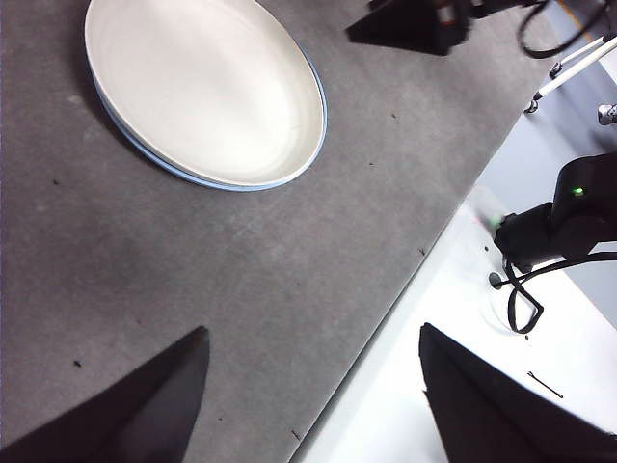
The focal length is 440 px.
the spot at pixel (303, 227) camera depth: 38.9 cm
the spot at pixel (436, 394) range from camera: 10.7 cm
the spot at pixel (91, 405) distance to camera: 8.2 cm
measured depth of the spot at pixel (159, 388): 9.0 cm
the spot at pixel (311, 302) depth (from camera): 36.8 cm
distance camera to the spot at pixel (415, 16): 32.4 cm
